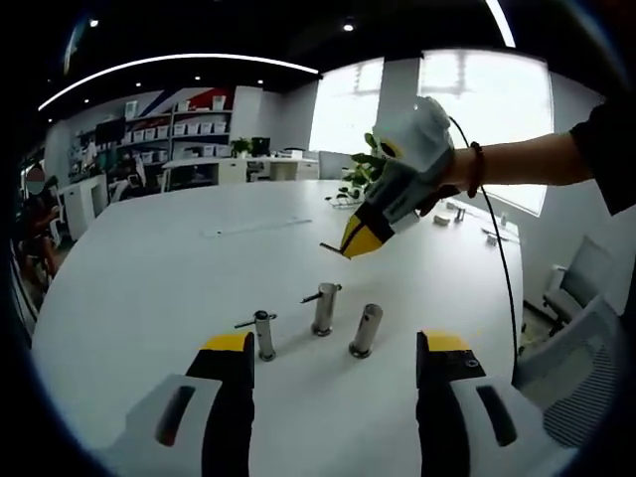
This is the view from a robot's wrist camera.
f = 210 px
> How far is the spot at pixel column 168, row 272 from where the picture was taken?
27.7 centimetres
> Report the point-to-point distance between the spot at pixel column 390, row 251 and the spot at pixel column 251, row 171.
412.1 centimetres
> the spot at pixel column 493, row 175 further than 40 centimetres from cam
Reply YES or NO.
NO
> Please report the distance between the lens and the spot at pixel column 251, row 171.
391.6 centimetres
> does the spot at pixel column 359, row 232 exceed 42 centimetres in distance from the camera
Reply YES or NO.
NO
